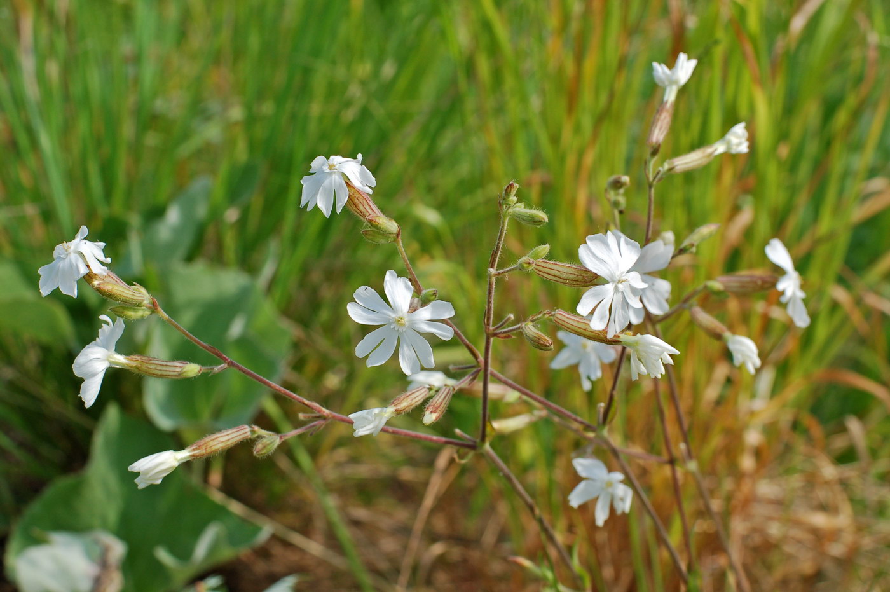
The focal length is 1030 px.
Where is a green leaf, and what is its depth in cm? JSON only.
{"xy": [224, 329], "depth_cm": 35.7}
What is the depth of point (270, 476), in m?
0.386
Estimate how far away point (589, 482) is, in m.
0.219
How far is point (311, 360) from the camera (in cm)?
40.6
